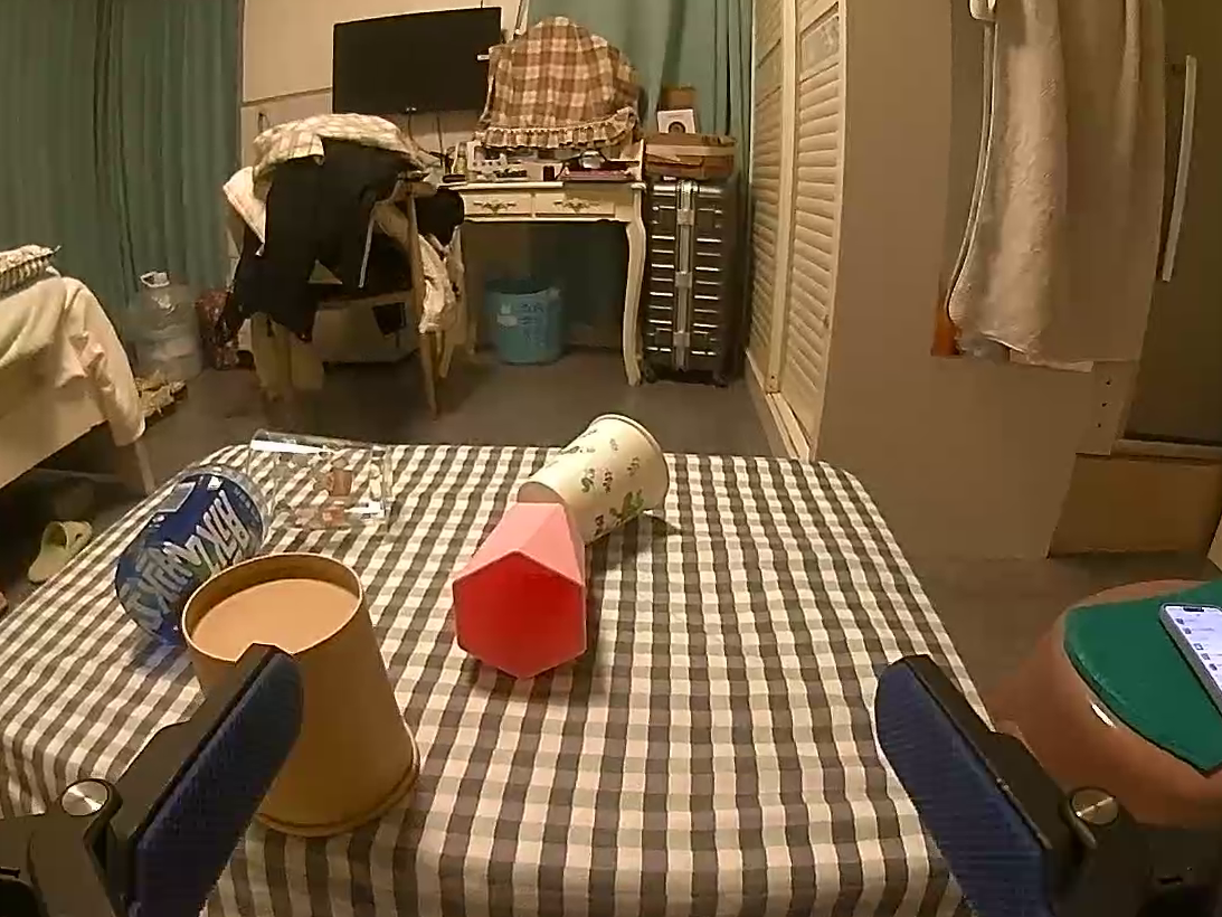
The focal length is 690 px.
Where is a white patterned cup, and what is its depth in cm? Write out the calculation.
Location: (607, 473)
Edges: (567, 448), (630, 520)
Size in pixels = sqrt((630 - 567)^2 + (520 - 448)^2) = 96 px
True size: about 6.1 cm
Distance from the camera = focal length * true size / size in pixels = 690 * 6.1 / 96 = 43.8 cm
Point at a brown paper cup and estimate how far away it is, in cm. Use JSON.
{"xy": [353, 766], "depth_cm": 23.0}
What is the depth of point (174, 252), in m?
2.923
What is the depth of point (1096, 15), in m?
0.817
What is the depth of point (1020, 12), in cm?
85.7
